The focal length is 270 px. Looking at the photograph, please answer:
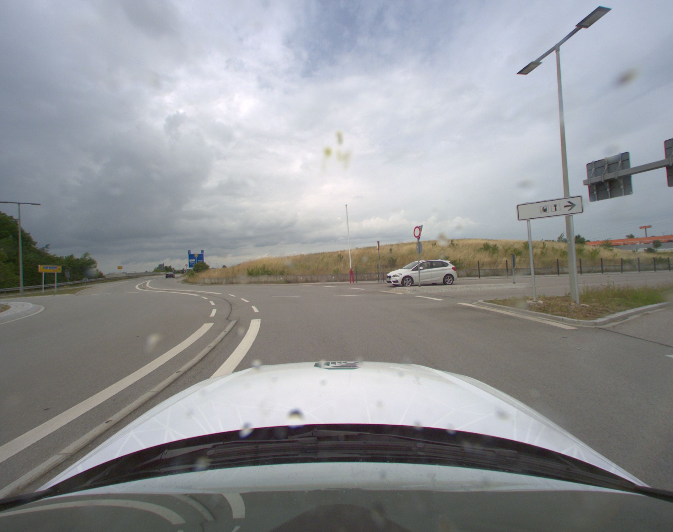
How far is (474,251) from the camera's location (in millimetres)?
35743

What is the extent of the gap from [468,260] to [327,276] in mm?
18076

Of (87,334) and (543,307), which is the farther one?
(543,307)

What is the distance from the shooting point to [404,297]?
1138 cm

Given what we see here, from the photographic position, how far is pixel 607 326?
5785mm

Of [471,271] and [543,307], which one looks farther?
[471,271]

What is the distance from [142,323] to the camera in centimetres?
785

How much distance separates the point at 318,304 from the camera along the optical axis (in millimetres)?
10356

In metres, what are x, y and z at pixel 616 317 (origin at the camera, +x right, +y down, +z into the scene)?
(6.45, 1.16, 6.40)

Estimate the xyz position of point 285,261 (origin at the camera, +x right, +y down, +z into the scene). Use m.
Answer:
(-6.42, -0.57, 33.87)

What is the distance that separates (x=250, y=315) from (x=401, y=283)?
32.7 ft

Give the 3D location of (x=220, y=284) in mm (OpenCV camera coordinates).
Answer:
(-12590, 1984, 29509)

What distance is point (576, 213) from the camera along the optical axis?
753cm

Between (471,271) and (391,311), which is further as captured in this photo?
(471,271)

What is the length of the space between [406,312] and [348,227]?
522 inches

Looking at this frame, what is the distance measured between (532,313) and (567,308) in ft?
3.19

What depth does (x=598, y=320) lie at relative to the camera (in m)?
6.02

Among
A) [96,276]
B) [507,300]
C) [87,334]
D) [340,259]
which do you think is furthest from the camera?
[96,276]

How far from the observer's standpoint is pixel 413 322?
267 inches

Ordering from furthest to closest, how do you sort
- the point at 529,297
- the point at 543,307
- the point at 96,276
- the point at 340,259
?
the point at 96,276
the point at 340,259
the point at 529,297
the point at 543,307

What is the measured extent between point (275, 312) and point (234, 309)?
6.88ft

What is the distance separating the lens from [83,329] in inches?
288

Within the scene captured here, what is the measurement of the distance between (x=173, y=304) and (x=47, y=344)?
6.49m
